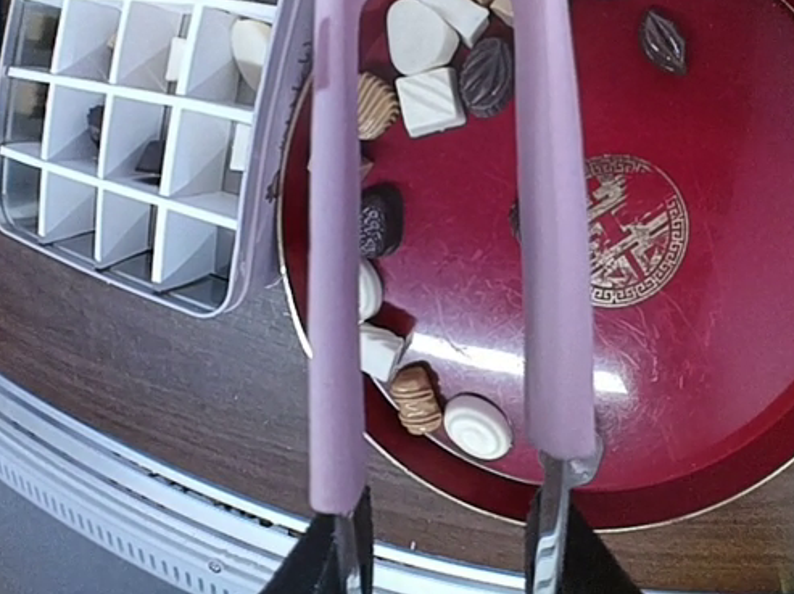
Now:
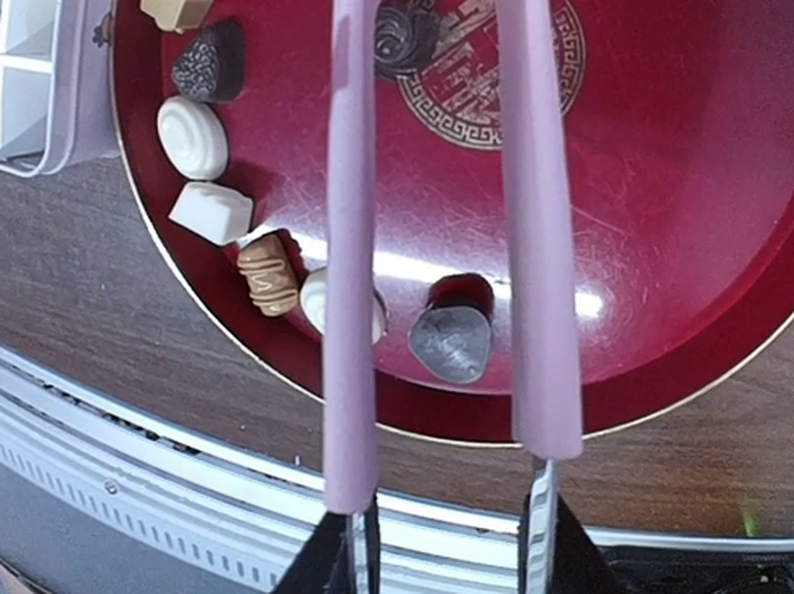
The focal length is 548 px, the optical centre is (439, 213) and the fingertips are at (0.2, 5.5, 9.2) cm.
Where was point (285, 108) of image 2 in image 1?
[440, 266]
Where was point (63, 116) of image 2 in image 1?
[243, 262]
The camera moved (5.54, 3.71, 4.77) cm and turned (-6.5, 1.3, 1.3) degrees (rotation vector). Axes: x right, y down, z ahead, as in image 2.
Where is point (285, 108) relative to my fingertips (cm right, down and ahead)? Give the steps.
In image 1: (440, 266)
Lens distortion: small
With the camera's turn undone = (440, 266) rotated by (6.5, -1.3, -1.3) degrees = (428, 204)
Parallax in x = 428 - 285 = 143 px
Pixels from centre = 428 - 439 = -11 px
Depth = (focal length * move right - pixels from centre * move ahead) / parallax = (548 * 5.54 - (-11) * 4.77) / 143 = (3035.92 - (-52.47)) / 143 = 3088.39 / 143 = 21.6 cm
Right of the camera ~ -6.3 cm
Down from the camera ~ -4.3 cm
From the fingertips = (right, down, depth) - fingertips = (-6.3, -4.3, 21.6) - (0.2, 5.5, 9.2) = (-6.5, -9.8, 12.4) cm
If I closed now, would that point be between the fingertips? no
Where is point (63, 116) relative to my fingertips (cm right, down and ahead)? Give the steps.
In image 1: (243, 262)
Lens distortion: too large to triangulate
Depth by eye ~ 17.2 cm
Right of the camera ~ -14.3 cm
Down from the camera ~ -3.7 cm
From the fingertips = (right, down, depth) - fingertips = (-14.3, -3.7, 17.2) - (0.2, 5.5, 9.2) = (-14.5, -9.2, 8.0) cm
If I closed now, would that point be between the fingertips? no
